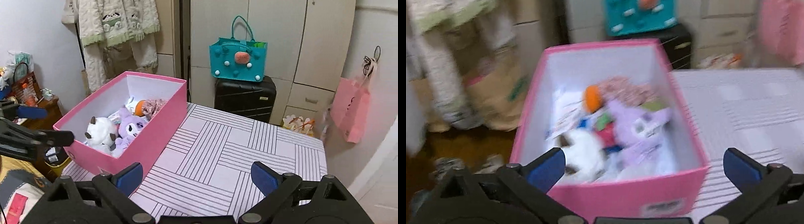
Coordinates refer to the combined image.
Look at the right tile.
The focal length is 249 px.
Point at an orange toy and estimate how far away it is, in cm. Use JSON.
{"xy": [592, 97], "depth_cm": 43.7}
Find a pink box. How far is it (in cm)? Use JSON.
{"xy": [625, 194], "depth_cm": 23.7}
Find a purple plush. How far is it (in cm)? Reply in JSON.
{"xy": [646, 129], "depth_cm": 33.3}
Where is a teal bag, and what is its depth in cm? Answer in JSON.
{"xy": [640, 4], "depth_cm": 93.2}
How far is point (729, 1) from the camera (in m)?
1.240
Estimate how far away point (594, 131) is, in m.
0.348
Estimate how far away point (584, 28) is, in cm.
115.0
